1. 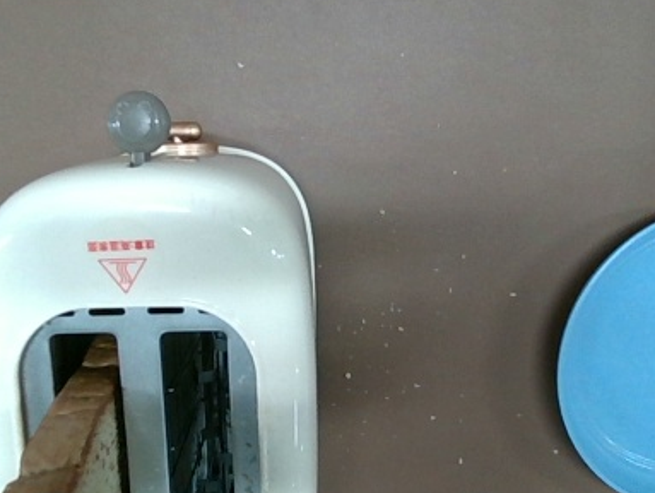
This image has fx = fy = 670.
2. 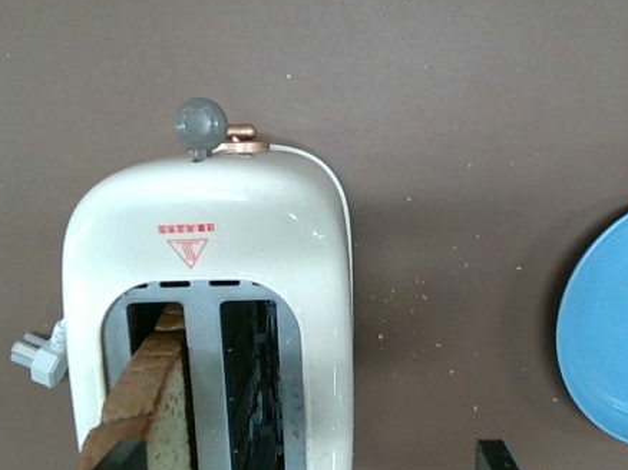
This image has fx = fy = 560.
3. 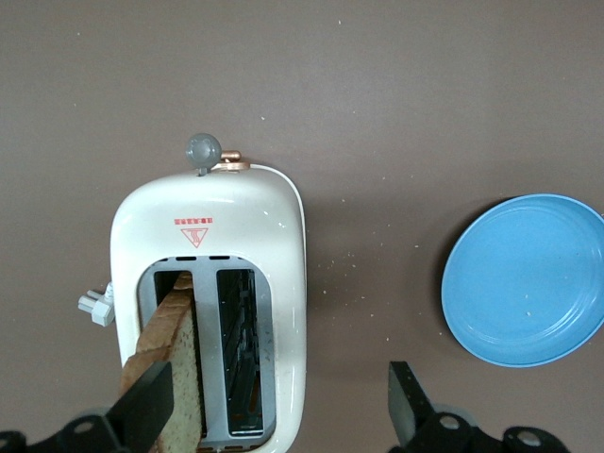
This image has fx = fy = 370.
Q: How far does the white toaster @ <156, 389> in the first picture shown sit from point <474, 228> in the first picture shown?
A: Around 23.0 cm.
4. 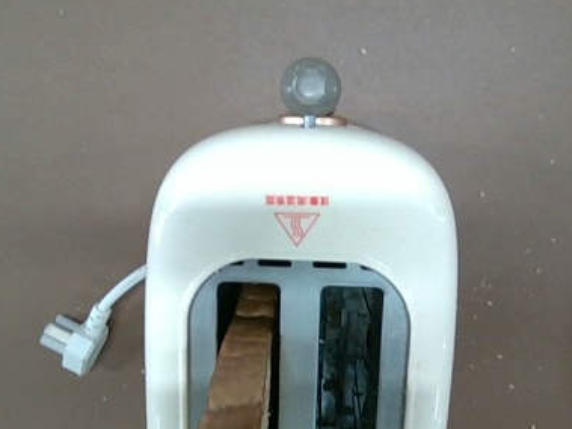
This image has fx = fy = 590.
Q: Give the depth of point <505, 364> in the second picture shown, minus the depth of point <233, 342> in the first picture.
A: 16.9 cm.
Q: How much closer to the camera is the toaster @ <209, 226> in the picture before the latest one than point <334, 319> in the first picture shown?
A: 18.2 cm.
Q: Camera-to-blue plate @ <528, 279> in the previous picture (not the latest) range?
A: Around 41.4 cm.
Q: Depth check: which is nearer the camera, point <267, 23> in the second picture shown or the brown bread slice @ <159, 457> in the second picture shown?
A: The brown bread slice @ <159, 457> in the second picture shown.
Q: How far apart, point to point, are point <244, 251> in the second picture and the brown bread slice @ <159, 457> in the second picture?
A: Around 8.8 cm.
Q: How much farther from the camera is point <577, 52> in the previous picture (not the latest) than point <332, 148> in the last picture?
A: 14.4 cm.
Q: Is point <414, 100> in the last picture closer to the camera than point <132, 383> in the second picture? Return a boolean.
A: False
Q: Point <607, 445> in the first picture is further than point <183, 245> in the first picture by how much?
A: Around 19.0 cm.
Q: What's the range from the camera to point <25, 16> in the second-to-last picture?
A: Around 35.0 cm.
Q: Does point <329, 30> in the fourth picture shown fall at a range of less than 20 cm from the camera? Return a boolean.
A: False
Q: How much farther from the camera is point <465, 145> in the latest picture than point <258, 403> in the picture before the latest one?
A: 9.3 cm.
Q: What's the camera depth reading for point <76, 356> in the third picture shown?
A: Around 42.2 cm.
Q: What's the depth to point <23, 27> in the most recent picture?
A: Around 38.3 cm.
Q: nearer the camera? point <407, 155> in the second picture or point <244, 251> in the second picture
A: Point <244, 251> in the second picture.
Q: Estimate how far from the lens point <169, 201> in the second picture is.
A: Around 23.8 cm.
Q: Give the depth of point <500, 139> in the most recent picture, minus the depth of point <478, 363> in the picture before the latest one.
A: -6.5 cm.
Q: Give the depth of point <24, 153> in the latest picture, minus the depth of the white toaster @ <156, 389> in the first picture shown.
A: 14.3 cm.
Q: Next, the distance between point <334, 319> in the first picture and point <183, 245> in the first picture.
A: Around 19.0 cm.
